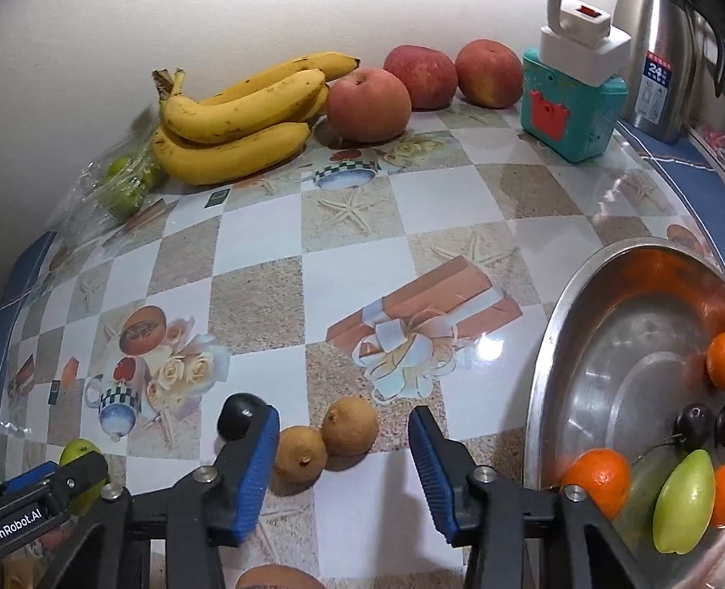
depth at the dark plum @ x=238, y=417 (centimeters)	13.4
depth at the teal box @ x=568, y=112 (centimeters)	18.7
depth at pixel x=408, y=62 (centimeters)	24.8
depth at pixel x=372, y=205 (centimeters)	21.6
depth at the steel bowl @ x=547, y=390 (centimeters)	10.8
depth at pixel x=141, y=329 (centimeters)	19.8
